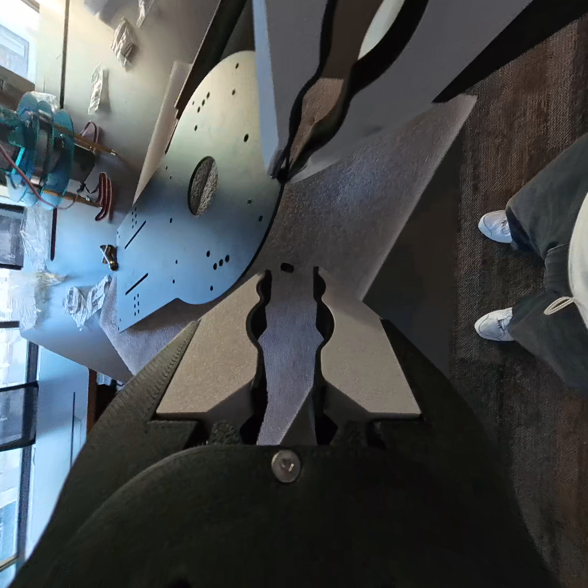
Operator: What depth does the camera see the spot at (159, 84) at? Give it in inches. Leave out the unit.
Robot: 10.7
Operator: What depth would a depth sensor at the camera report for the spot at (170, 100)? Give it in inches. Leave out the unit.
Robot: 9.9
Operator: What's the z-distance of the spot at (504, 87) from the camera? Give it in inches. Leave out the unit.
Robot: 36.2
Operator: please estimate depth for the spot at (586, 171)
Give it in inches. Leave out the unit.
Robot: 10.5
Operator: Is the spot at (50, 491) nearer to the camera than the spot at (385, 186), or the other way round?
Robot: spot at (385, 186)
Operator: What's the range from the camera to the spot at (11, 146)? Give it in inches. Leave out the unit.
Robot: 10.2
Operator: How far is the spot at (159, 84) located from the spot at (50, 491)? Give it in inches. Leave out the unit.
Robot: 85.8
